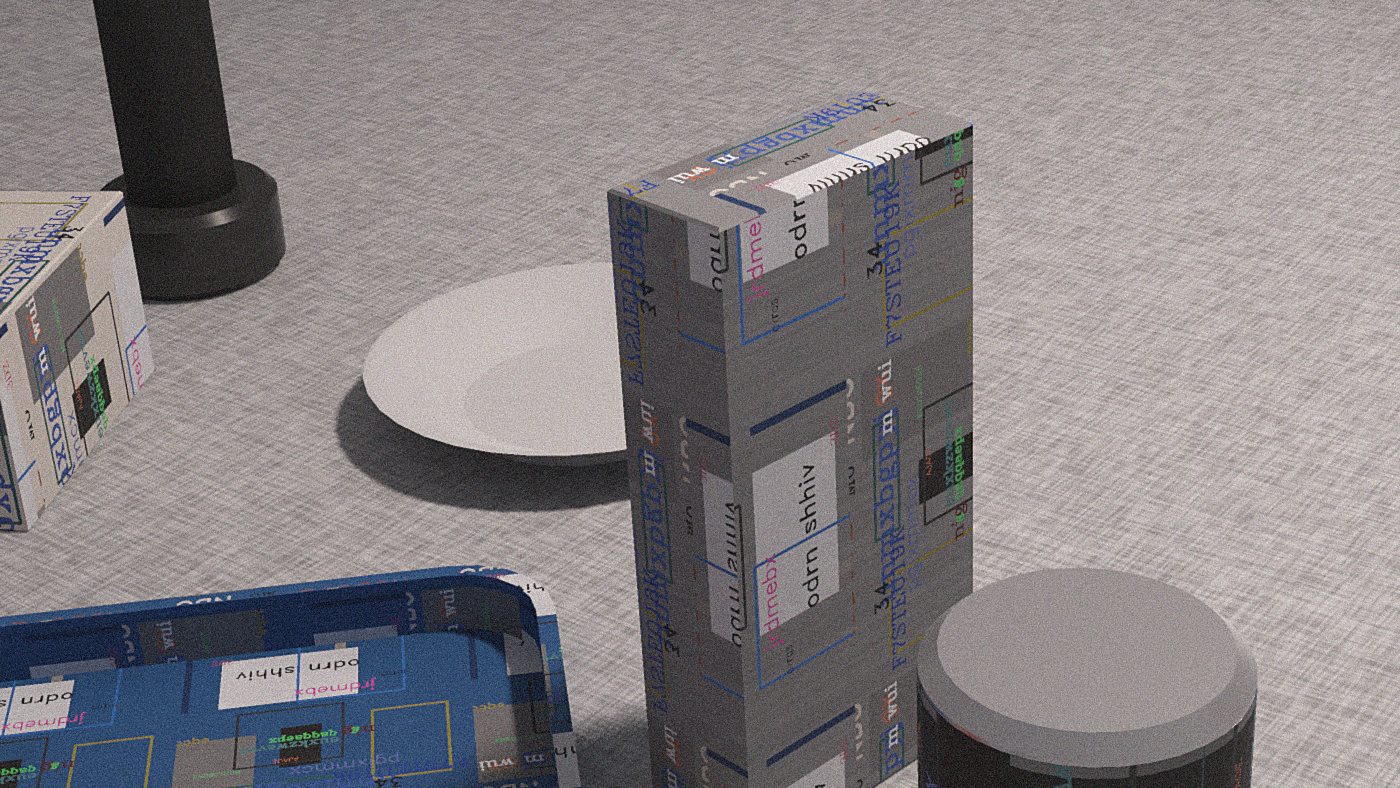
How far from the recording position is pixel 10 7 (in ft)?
4.238

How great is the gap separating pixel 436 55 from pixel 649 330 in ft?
2.190

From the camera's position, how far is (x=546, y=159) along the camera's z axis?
40.94 inches

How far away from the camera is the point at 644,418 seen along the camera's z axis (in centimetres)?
55.5

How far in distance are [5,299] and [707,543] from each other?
1.012 feet

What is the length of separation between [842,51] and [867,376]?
61.3 centimetres

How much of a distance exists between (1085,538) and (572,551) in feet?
0.529

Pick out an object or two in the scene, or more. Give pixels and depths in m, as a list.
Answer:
- box (797, 438): 0.550 m

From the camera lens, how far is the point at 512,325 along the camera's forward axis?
0.862 m

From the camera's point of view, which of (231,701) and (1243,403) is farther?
(1243,403)

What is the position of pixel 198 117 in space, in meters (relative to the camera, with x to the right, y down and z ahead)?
(-0.196, -0.108, 0.906)

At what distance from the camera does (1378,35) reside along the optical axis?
3.703 feet

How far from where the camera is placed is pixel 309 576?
2.390ft

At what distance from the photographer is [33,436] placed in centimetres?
76.5

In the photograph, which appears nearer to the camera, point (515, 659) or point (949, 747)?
point (949, 747)

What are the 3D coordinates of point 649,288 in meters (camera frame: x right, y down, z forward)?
(-0.012, -0.024, 0.535)

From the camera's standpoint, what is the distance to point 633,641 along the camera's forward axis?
68.6cm

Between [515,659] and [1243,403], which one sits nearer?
[515,659]
